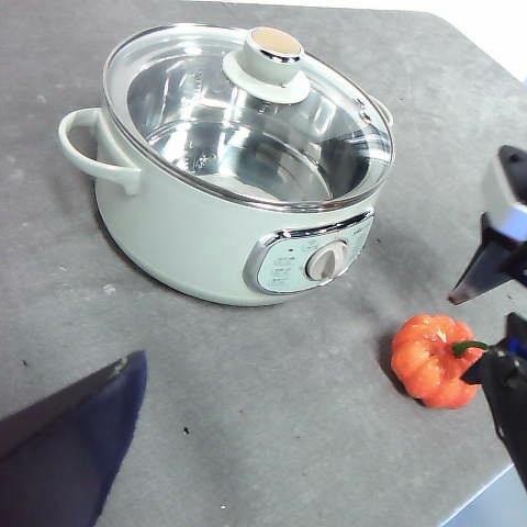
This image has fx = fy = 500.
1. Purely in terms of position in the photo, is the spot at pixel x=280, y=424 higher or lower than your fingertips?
lower
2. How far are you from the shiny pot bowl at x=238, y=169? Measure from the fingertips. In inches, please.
17.0in
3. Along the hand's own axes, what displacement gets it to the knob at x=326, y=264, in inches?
right 0.3in, down 2.7in, forward 10.2in
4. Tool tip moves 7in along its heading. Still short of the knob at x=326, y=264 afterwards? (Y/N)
Y
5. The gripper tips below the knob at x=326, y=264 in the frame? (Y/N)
Y
